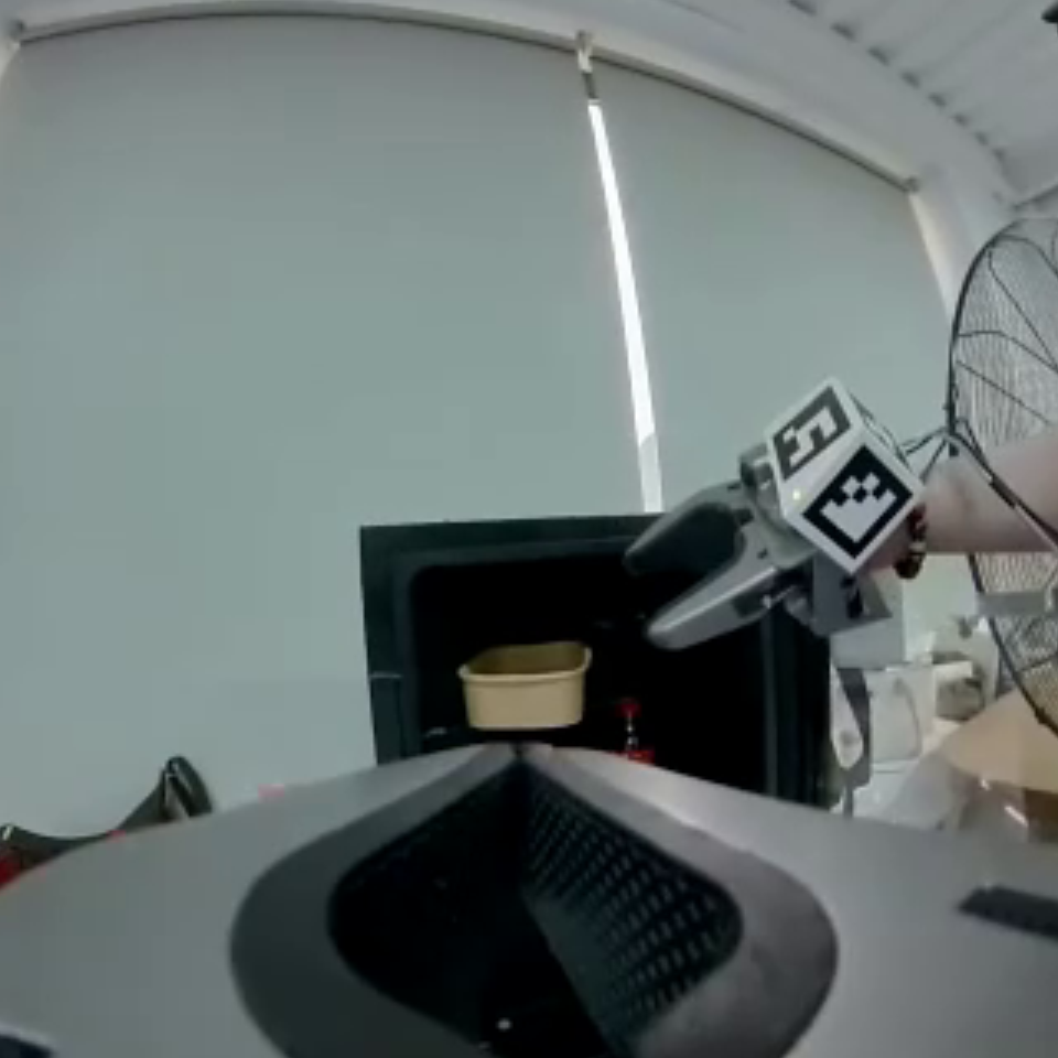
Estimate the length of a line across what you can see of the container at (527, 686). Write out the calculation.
True size ≈ 10.3 cm
Opposite edges: (461, 687), (583, 687)
Apparent size = 583 - 461 = 122 px
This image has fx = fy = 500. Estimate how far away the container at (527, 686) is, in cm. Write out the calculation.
Distance from the camera = focal length × true size / apparent size = 500 × 10.3 / 122 = 42.2 cm
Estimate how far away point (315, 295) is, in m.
0.937
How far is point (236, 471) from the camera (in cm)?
86.6
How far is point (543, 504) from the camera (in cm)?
103.0
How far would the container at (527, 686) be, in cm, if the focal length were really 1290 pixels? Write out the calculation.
Distance from the camera = focal length × true size / apparent size = 1290 × 10.3 / 122 = 108.9 cm
